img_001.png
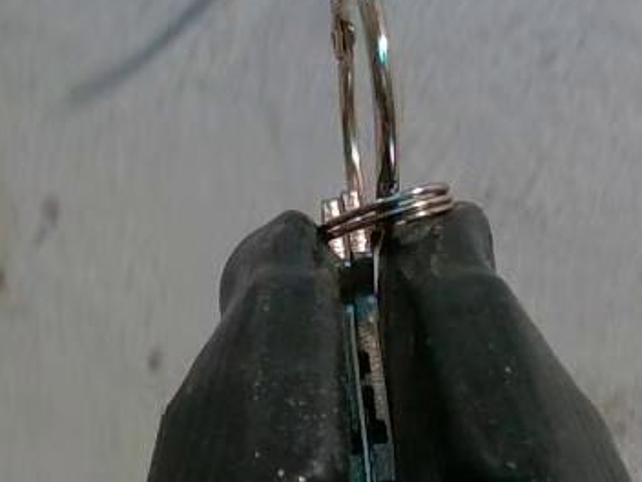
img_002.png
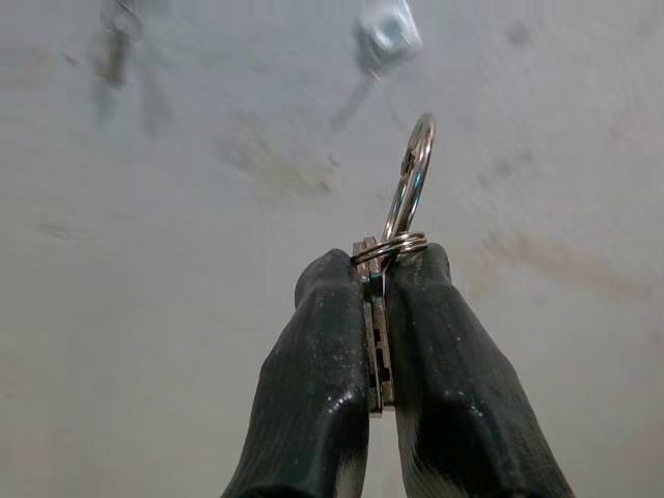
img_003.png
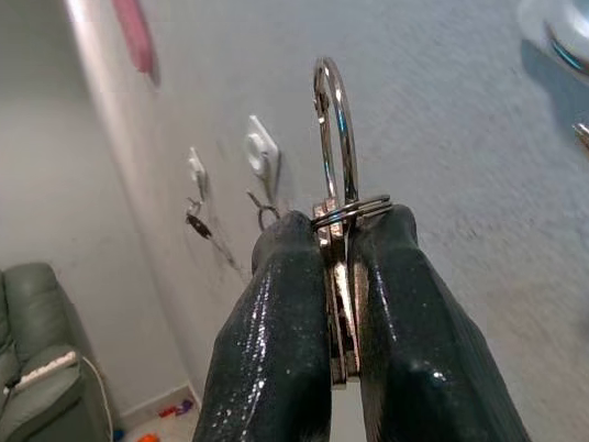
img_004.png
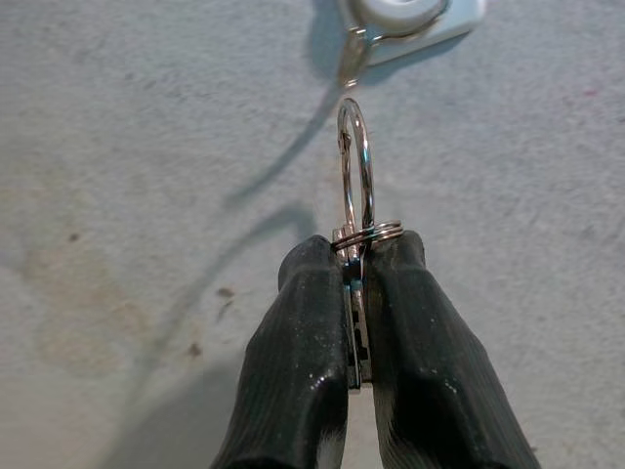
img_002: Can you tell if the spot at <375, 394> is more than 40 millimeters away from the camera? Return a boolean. True
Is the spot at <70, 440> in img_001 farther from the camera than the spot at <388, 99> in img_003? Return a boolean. True
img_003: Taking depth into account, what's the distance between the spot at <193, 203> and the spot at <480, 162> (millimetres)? About 477 millimeters
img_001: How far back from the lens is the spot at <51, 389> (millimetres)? About 232 millimeters
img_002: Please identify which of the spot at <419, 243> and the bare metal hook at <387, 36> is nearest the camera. The spot at <419, 243>
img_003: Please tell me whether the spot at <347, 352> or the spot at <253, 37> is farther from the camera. The spot at <253, 37>
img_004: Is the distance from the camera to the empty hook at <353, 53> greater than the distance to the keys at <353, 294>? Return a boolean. True
